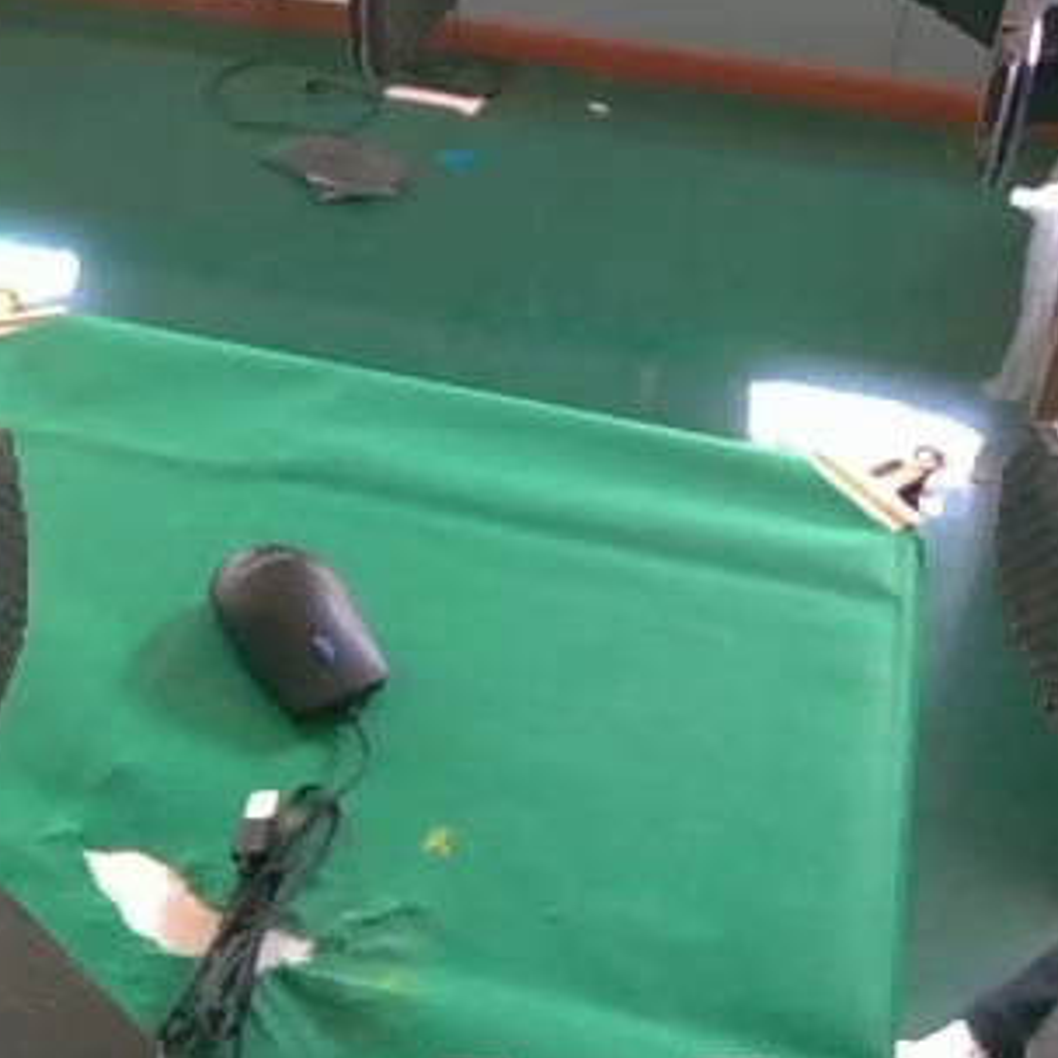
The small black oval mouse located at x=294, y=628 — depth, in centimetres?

roughly 70.0 centimetres

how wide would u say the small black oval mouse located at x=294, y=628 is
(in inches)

roughly 2.4 inches

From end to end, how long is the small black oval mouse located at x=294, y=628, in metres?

roughly 0.093 metres

